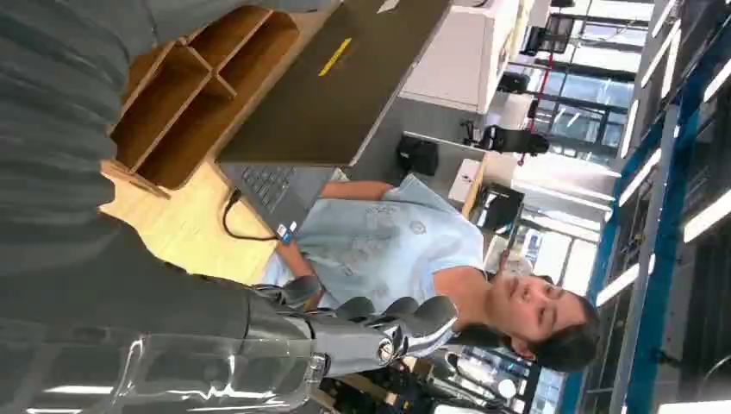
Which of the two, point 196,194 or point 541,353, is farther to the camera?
point 541,353

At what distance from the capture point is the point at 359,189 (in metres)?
1.043

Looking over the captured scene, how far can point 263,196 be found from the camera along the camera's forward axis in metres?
0.579

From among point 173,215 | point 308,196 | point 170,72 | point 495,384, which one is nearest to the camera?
point 170,72

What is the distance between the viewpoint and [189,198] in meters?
0.469

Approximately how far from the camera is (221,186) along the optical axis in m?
0.514

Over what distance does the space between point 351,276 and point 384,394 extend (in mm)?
1357

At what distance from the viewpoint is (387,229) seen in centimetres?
94.0

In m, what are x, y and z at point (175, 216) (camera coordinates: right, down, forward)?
(-0.234, 0.007, 0.457)

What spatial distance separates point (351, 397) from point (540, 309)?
5.178 ft

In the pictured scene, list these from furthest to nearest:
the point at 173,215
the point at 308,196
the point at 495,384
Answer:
the point at 495,384, the point at 308,196, the point at 173,215

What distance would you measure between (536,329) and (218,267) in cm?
62.3

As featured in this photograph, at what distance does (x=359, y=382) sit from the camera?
2057 mm

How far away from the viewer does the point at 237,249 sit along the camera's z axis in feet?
1.915

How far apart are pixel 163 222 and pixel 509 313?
67.4 cm

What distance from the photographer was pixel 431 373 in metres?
1.957

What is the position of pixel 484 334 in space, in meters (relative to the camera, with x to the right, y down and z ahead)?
(0.275, 0.287, 0.859)

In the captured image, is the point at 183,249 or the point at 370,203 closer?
the point at 183,249

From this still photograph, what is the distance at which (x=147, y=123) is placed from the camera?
28.1 centimetres

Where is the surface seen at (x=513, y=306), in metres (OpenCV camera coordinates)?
(0.308, 0.202, 0.777)

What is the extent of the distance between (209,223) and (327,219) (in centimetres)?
48.5

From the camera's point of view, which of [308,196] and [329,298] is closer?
[308,196]

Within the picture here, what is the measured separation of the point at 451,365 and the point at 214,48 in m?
1.951
